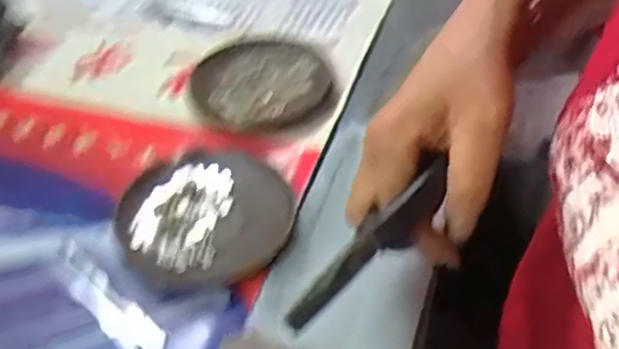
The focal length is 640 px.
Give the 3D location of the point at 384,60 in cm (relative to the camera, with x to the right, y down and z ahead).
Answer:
(6.5, -9.7, 55.0)

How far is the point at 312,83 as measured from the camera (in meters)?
0.516

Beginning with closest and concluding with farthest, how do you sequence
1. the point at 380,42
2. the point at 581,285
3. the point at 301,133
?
the point at 581,285, the point at 301,133, the point at 380,42

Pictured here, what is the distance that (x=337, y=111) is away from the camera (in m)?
0.499

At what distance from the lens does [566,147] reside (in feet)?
0.981

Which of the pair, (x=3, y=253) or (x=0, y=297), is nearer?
(x=0, y=297)

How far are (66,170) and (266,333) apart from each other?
8.65 inches

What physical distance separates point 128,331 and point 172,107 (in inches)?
8.93

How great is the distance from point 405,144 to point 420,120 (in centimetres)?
1.4

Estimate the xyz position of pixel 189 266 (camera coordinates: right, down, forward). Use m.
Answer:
(-0.073, 0.056, 0.392)

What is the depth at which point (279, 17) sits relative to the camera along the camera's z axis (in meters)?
0.595

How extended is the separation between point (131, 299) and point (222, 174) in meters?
0.107

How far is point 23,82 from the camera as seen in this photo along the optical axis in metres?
0.567

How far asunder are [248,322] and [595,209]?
19.4 centimetres

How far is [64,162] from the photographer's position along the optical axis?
0.485 metres

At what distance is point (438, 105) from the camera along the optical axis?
1.028ft

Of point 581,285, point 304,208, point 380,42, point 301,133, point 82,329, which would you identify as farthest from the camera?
point 380,42

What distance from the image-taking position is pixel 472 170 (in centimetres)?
31.0

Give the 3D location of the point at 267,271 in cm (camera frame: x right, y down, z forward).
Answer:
(-2.6, 5.9, 39.0)

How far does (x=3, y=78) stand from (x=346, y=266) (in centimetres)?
40.3

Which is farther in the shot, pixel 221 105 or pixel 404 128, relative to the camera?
pixel 221 105

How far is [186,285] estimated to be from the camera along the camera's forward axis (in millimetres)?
387

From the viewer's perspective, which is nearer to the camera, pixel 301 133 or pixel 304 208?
pixel 304 208
